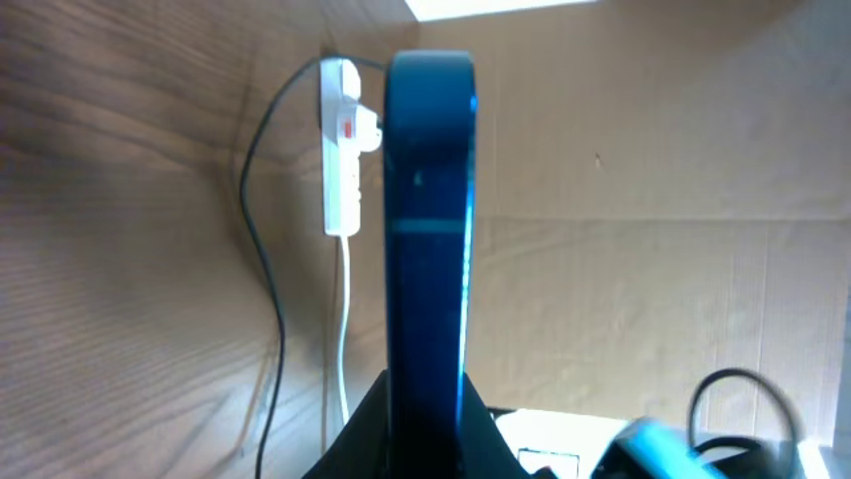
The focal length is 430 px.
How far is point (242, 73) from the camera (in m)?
0.363
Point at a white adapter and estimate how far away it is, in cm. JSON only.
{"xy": [350, 120], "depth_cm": 47.7}
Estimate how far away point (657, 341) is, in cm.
83.6
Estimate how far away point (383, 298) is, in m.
0.735
